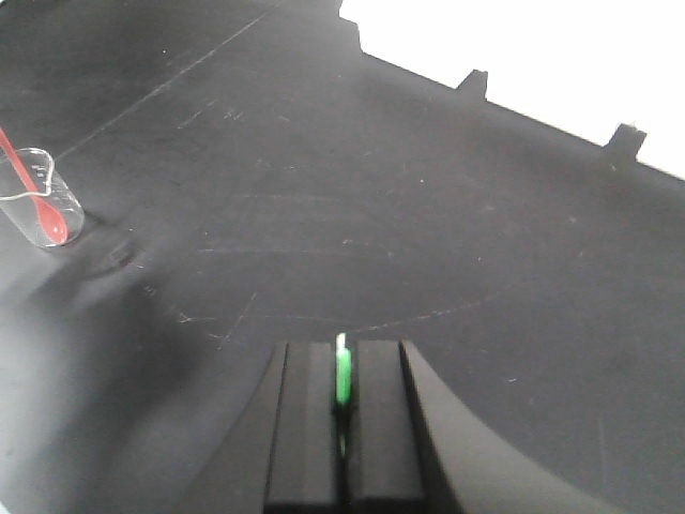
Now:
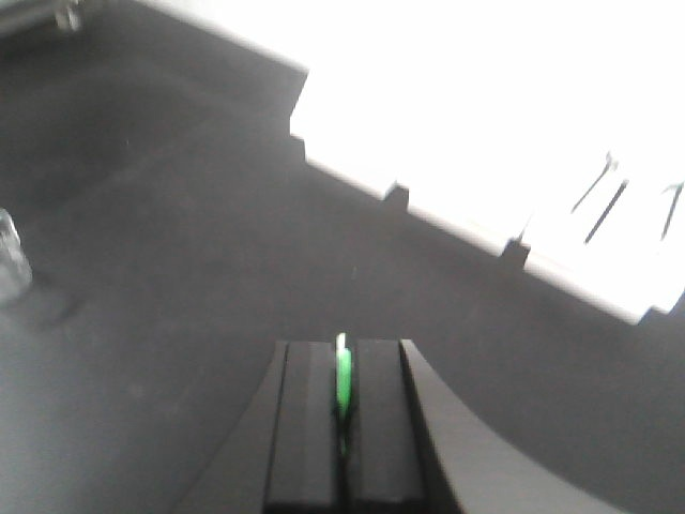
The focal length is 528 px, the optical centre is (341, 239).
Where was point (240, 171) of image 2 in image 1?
[286, 70]
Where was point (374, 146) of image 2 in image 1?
[441, 19]
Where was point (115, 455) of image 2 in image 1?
[167, 392]
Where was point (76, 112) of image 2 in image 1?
[108, 21]
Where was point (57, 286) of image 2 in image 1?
[99, 213]
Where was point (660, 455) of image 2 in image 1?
out of view
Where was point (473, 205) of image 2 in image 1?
[571, 81]
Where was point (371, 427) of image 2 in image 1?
on the gripper
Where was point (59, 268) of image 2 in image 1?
[100, 193]
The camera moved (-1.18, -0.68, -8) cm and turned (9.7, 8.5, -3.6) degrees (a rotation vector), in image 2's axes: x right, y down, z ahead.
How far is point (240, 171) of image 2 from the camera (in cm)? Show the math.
Same point in image 1: (286, 70)
Lens distortion: small
Without the rotation = (286, 70) rotated by (-9.7, -8.5, 3.6) degrees = (217, 156)
Disparity in x = 217 - 240 = -23 px
Pixels from centre = 217 - 341 = -124 px
Depth = (focal length * move right - pixels from centre * move ahead) / disparity = (528 * (-1.18) - (-124) * (-8)) / (-23) = (-623.04 - 992) / (-23) = -1615.04 / (-23) = 70.2 cm
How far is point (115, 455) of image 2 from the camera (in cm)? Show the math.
Same point in image 1: (167, 392)
Lens distortion: small
Without the rotation = (167, 392) rotated by (-9.7, -8.5, 3.6) degrees = (45, 494)
Disparity in x = 45 - 115 = -70 px
Pixels from centre = 45 - 341 = -296 px
Depth = (focal length * move right - pixels from centre * move ahead) / disparity = (528 * (-1.18) - (-296) * (-8)) / (-70) = (-623.04 - 2368) / (-70) = -2991.04 / (-70) = 42.7 cm
